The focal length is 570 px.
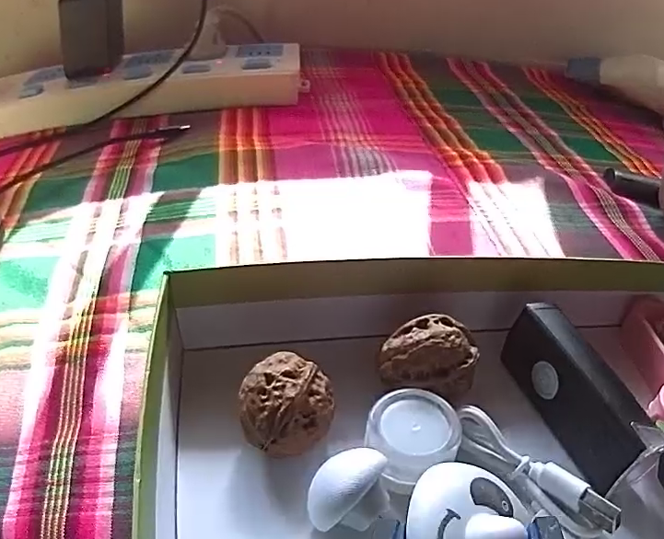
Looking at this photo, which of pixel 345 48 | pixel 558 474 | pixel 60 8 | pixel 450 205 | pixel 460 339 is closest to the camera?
pixel 558 474

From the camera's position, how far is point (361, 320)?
197mm

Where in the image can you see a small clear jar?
[413,428]

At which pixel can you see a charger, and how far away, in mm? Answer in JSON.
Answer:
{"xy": [92, 29], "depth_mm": 349}

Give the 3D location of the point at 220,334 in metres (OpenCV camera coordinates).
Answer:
(-0.039, 0.021, 0.194)

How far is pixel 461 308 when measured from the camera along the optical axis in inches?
7.83

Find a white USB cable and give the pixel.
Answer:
[558, 484]

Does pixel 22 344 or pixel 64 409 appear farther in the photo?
pixel 22 344

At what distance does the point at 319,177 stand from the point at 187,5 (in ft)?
0.879

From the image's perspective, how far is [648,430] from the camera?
0.142m

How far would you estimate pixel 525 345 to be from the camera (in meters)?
0.183

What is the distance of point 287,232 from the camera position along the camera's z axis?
257mm

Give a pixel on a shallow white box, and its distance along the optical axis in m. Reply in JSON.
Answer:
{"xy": [159, 409], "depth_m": 0.150}

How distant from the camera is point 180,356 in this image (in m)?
0.190

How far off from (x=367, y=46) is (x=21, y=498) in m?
0.460

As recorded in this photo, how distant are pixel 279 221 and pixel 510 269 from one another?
0.377ft

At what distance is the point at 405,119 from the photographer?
376mm

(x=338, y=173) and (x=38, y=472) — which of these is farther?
(x=338, y=173)

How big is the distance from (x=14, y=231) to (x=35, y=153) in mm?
98

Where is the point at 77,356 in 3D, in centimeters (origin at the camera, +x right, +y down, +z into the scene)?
(-9.7, 2.7, 19.7)

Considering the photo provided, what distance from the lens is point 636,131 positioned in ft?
1.400
